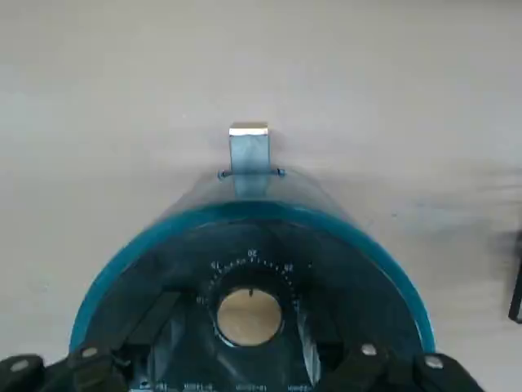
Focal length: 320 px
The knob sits 15.1 cm from the camera.
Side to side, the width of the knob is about 3.1 cm.
